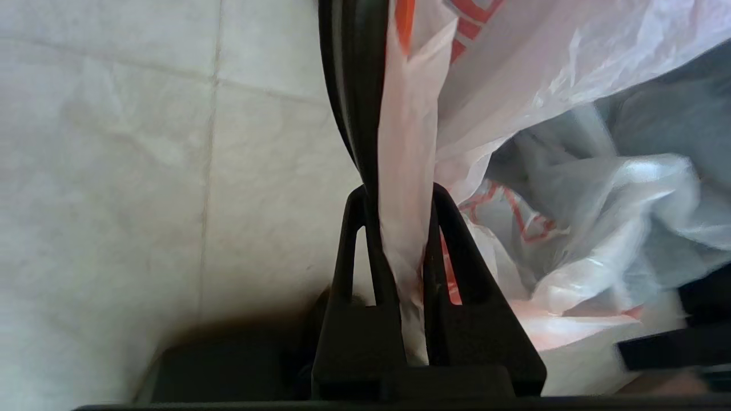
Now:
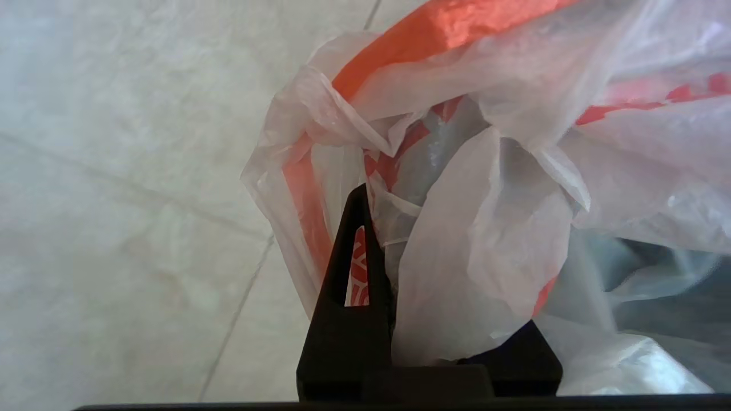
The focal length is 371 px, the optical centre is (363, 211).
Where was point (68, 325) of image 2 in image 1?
[52, 202]
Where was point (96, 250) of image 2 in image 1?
[38, 123]
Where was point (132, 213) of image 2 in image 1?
[53, 75]
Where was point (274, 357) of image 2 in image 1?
[258, 198]
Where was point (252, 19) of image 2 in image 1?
out of view
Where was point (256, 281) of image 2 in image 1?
[214, 127]
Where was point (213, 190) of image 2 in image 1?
[129, 30]
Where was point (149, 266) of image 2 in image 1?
[100, 130]
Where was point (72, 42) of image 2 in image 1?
out of view
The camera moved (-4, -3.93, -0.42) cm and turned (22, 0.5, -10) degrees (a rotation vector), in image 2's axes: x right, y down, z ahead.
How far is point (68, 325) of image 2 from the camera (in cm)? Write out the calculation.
Same point in image 1: (52, 202)
Lens distortion: small
Without the rotation = (52, 202) rotated by (-22, -0.5, 10) degrees = (28, 291)
Disparity in x = 28 - 68 = -40 px
Pixels from centre = 28 - 363 = -335 px
Depth = (focal length * move right - pixels from centre * move ahead) / disparity = (371 * (-4) - (-335) * (-0.42)) / (-40) = (-1484 - 140.7) / (-40) = -1624.7 / (-40) = 40.6 cm
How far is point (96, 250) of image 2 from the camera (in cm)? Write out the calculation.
Same point in image 1: (38, 123)
Lens distortion: small
Without the rotation = (38, 123) rotated by (-22, -0.5, 10) degrees = (54, 213)
Disparity in x = 54 - 96 = -42 px
Pixels from centre = 54 - 363 = -309 px
Depth = (focal length * move right - pixels from centre * move ahead) / disparity = (371 * (-4) - (-309) * (-0.42)) / (-42) = (-1484 - 129.78) / (-42) = -1613.78 / (-42) = 38.4 cm
